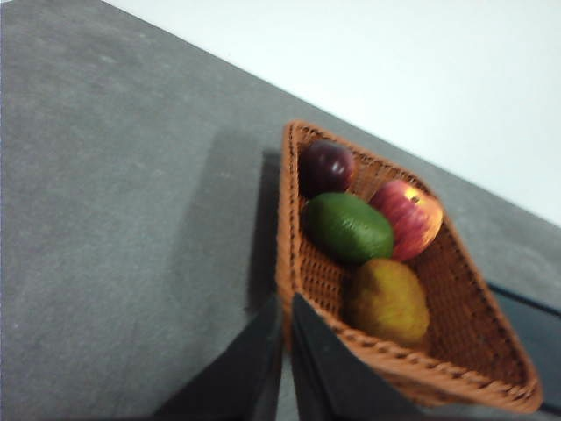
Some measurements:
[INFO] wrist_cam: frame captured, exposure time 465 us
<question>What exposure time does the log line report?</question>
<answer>The log line reports an exposure time of 465 us.</answer>
<question>Check the photo: how much farther is the green fruit at (x=348, y=228) than point (x=79, y=279), in m? Roughly is fine. Format: JSON</question>
<answer>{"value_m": 0.09}</answer>
<question>Which lies at a shorter distance from the camera: the wicker basket at (x=294, y=228) or point (x=506, y=167)? Format: JSON</question>
<answer>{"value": "wicker basket at (x=294, y=228)"}</answer>
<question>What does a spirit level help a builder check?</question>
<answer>It helps check whether a surface is perfectly horizontal or vertical.</answer>
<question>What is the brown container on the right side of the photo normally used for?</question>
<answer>It is normally used for holding or carrying things.</answer>
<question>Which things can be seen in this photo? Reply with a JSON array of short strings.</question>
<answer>["brown basket", "dark purple fruit", "green fruit", "red-and-yellow fruit", "yellowish-brown fruit", "grey surface"]</answer>
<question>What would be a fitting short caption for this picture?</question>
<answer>Fruit basket on a grey surface</answer>
